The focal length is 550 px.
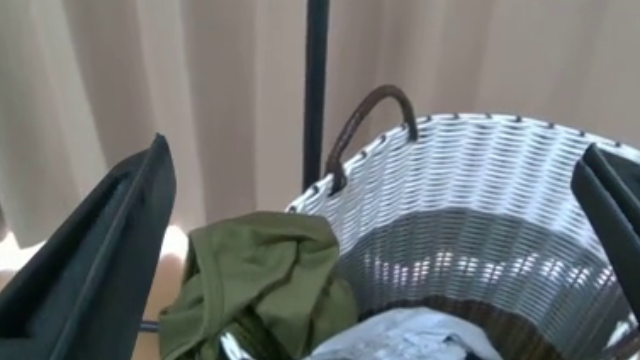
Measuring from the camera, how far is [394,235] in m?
0.761

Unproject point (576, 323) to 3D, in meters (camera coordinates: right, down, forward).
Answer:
(0.334, 0.187, 0.702)

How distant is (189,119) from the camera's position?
3.043 feet

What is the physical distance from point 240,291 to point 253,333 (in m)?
0.040

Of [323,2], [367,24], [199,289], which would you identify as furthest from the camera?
[367,24]

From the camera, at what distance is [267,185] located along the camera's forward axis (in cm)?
101.2

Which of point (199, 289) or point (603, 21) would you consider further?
point (603, 21)

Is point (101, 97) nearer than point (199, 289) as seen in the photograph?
No

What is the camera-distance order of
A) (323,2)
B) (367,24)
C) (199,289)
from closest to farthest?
(199,289) → (323,2) → (367,24)

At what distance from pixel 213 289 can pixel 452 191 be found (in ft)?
1.407

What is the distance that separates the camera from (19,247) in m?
1.027

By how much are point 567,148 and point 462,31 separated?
0.271 meters

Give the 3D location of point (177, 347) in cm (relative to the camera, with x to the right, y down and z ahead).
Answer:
(-11.0, 13.0, 43.0)

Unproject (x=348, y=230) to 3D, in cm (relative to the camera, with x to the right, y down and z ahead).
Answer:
(3.6, 6.2, 67.3)

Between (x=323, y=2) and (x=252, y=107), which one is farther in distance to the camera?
(x=252, y=107)

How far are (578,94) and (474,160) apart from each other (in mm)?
331

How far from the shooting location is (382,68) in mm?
880

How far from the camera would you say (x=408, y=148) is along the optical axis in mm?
719

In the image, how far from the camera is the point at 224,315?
0.419 meters

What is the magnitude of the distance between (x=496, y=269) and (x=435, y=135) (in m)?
0.223

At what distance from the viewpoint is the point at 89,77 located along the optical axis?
873 mm

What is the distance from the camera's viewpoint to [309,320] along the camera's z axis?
464 mm

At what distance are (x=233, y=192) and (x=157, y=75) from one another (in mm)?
256
